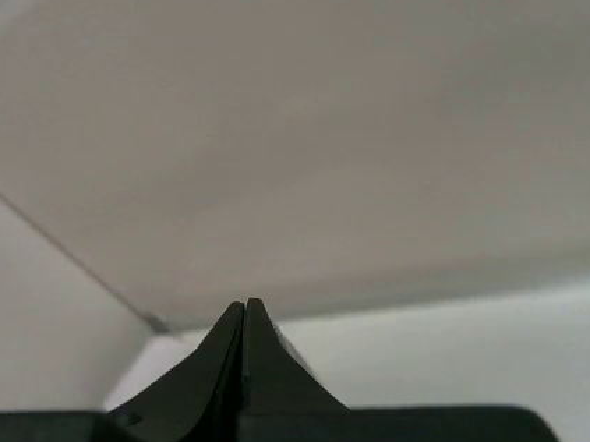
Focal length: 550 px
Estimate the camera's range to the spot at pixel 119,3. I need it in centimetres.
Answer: Somewhere near 51.5 cm.
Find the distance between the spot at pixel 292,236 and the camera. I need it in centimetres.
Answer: I'd estimate 73.3 cm.
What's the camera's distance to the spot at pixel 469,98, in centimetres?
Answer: The depth is 50.7 cm.
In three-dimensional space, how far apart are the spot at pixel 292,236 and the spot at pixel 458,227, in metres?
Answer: It comes to 0.211 m.
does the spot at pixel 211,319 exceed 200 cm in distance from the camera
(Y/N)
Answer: N
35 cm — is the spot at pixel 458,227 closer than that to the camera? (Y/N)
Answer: N
